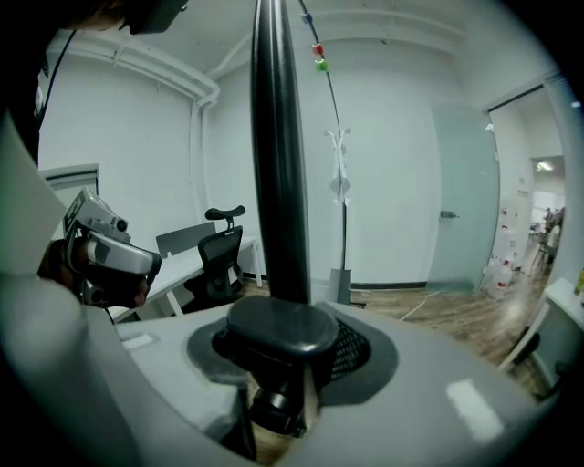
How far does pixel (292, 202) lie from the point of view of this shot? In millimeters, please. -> ~74mm
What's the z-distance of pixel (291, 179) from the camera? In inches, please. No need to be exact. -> ~3in
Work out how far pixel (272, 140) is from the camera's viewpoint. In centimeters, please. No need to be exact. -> ~7cm
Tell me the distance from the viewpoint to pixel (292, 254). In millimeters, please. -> ~81mm
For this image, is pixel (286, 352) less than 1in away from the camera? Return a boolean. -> false
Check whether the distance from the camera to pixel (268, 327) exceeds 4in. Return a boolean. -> false
